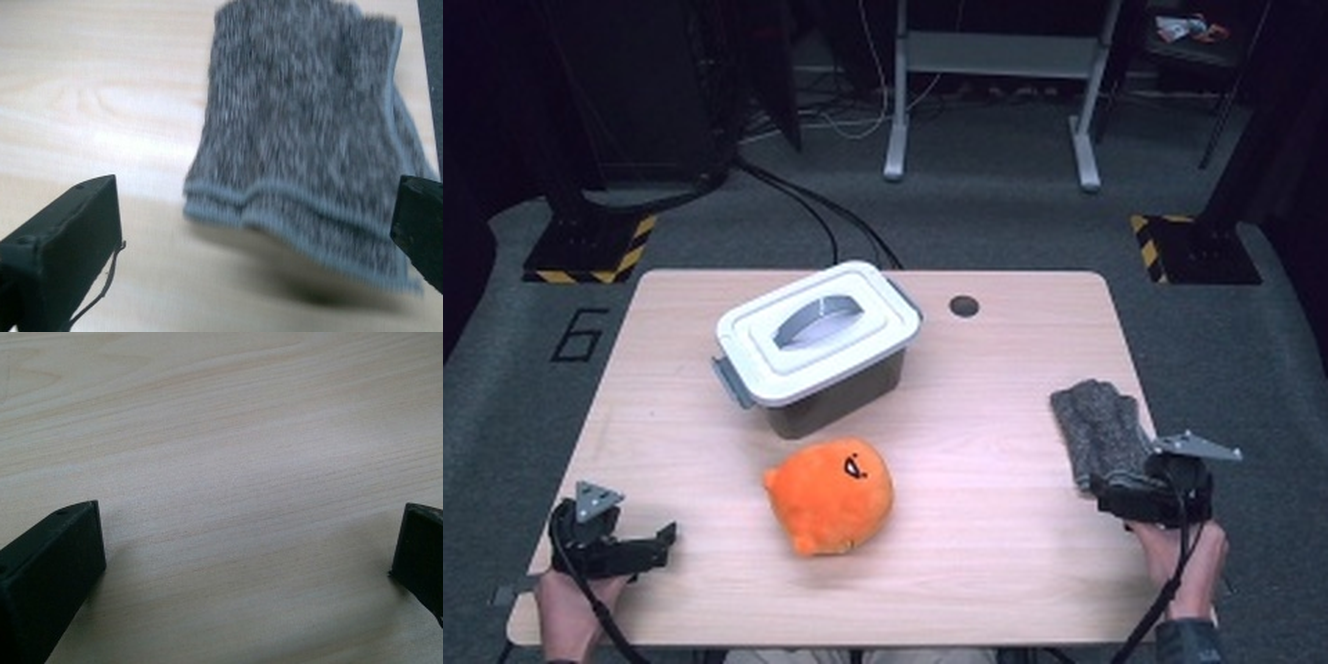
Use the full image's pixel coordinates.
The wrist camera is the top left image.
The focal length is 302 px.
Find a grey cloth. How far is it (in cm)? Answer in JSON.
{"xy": [313, 138], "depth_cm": 13.3}
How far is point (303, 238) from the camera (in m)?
0.12
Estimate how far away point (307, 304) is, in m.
0.14
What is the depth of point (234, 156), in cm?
15.1
